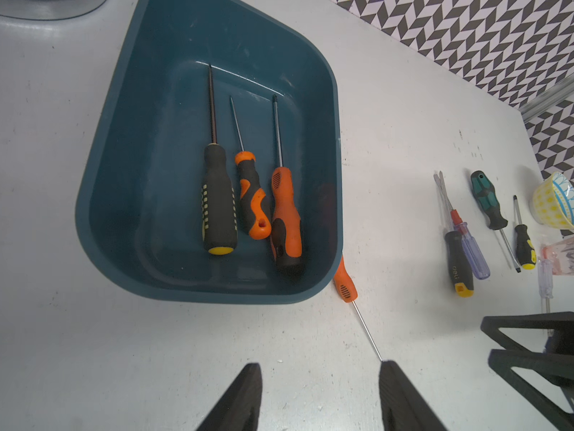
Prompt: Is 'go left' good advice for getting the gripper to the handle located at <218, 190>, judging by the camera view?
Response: Yes.

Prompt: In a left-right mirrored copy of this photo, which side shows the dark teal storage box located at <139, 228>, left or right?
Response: Right.

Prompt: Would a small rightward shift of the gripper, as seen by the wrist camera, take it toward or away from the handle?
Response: Away from.

